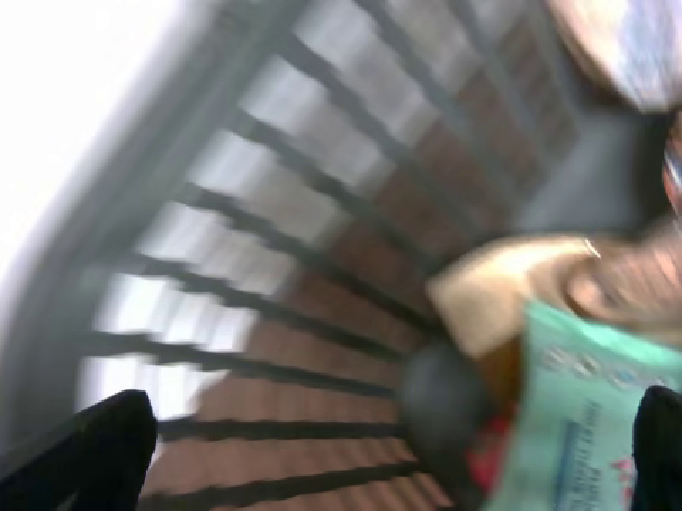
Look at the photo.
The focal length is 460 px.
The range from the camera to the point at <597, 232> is twenty-eight centimetres.
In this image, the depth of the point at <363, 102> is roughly twenty-three centimetres.
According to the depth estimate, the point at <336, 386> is twenty-seven centimetres from the camera.
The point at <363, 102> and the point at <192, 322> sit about fourteen centimetres from each other.
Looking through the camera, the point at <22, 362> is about eighteen centimetres away.
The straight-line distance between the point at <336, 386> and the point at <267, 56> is eighteen centimetres.
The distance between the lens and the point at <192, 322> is twenty-two centimetres.
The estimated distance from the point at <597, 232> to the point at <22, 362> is thirty centimetres.
